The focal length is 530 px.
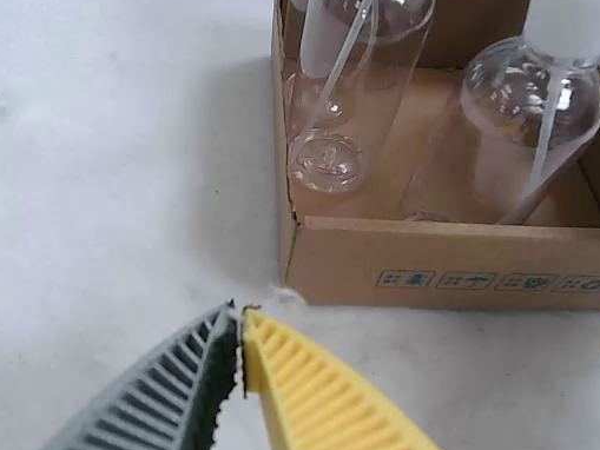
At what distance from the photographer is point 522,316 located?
0.282m

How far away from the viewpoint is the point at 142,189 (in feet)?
0.973

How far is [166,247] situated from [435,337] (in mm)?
144

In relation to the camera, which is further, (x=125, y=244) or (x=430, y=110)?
(x=430, y=110)

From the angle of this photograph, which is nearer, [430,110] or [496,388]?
[496,388]

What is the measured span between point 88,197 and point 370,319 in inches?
6.53

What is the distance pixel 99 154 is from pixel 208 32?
0.445ft

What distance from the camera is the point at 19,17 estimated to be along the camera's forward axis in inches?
14.92

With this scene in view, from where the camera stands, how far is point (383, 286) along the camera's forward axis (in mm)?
262

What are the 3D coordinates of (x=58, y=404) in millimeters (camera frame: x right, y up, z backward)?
(-104, -78, -226)

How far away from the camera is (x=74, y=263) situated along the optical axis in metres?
0.264

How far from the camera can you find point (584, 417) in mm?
253

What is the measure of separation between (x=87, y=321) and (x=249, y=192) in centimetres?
11.1

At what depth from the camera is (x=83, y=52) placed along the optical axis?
0.362 metres

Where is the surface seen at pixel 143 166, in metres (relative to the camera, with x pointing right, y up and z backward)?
(-0.091, 0.034, -0.306)

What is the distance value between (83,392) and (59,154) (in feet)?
0.473

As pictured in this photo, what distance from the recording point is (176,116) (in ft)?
1.094

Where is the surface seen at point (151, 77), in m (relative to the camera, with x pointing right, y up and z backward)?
(-0.099, 0.099, -0.353)

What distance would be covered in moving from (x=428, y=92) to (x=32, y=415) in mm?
309

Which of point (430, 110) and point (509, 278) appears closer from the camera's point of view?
point (509, 278)

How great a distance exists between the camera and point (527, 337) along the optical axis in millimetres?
273
